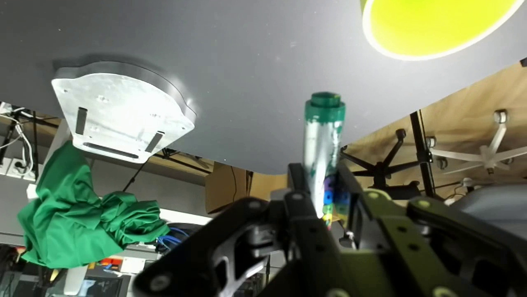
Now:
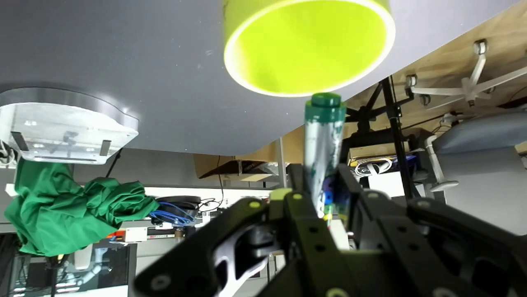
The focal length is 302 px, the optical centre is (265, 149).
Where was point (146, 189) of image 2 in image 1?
[161, 210]
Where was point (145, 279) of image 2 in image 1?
on the gripper
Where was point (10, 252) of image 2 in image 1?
[2, 266]
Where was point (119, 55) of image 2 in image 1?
[211, 36]
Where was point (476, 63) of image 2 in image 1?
[495, 132]
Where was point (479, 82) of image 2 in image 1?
[498, 151]
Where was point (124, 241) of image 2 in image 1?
[119, 271]
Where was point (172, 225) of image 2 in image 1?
hidden
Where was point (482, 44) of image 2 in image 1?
[503, 114]
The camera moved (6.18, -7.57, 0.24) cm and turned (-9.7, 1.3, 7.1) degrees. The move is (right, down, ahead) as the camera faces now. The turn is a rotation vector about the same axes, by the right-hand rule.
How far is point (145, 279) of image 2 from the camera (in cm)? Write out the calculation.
Same point in image 1: it moves with the camera, so can't triangulate
Depth by eye ≈ 8.3 cm
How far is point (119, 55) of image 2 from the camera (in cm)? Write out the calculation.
Same point in image 1: (211, 36)
Lens distortion: small
Corrected for the turn = (211, 36) rotated by (9.7, -1.3, -7.1) degrees = (181, -19)
Shift in y = -19 − 55 = -74 px
Pixels from centre = -19 − 149 = -168 px
Depth = (focal length × move down − pixels from centre × move ahead) / shift = (302 × (-7.57) − (-168) × 0.24) / (-74) = (-2286.14 − (-40.32)) / (-74) = -2245.82 / (-74) = 30.3 cm
